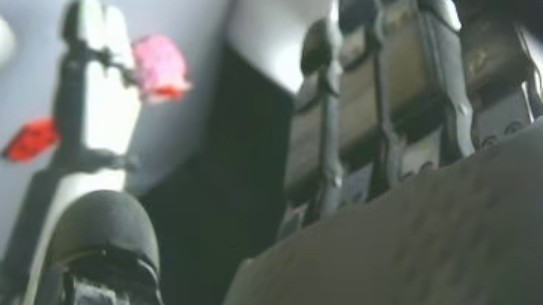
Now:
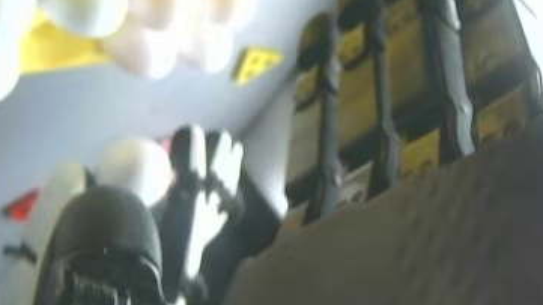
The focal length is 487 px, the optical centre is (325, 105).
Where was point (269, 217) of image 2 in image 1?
[281, 95]
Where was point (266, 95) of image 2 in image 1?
out of view
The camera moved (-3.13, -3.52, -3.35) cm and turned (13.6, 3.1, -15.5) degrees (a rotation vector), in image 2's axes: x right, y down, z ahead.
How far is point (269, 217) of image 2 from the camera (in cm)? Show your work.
In image 1: (281, 95)
Lens distortion: small
Without the rotation = (281, 95) rotated by (-13.6, -3.1, 15.5) degrees = (242, 196)
Disparity in x = 242 - 269 = -27 px
Pixels from centre = 242 - 325 = -83 px
Depth = (focal length × move right - pixels from centre × move ahead) / disparity = (487 × (-3.13) - (-83) × (-3.35)) / (-27) = (-1524.31 - 278.05) / (-27) = -1802.36 / (-27) = 66.8 cm
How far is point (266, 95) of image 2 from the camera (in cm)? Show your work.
In image 1: out of view, so can't triangulate
Depth ≈ 55.1 cm
